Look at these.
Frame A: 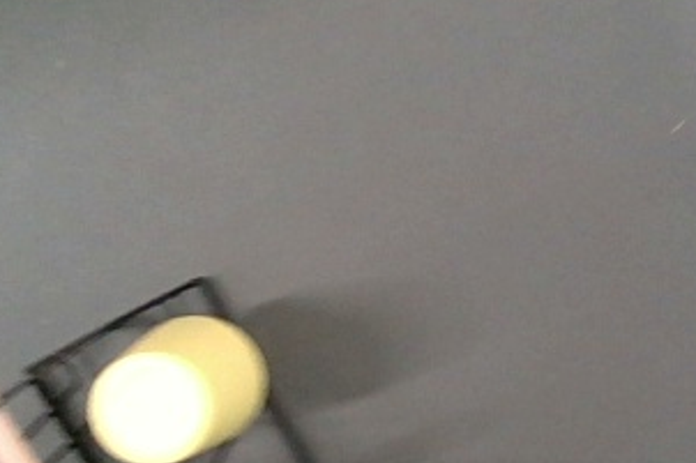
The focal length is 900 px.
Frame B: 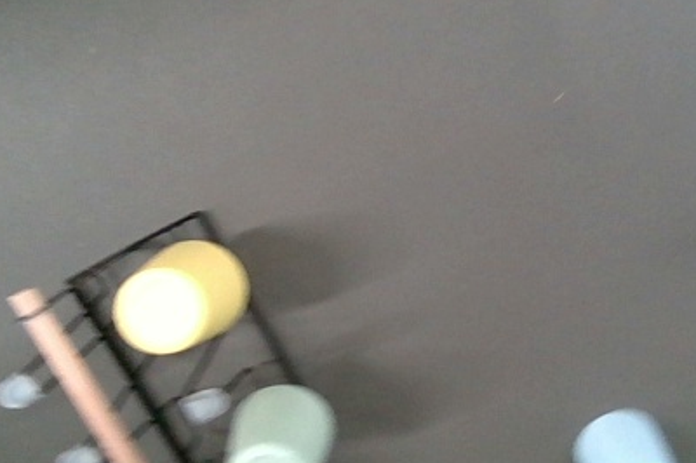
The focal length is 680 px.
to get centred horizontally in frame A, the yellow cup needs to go right.
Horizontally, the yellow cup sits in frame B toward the left.
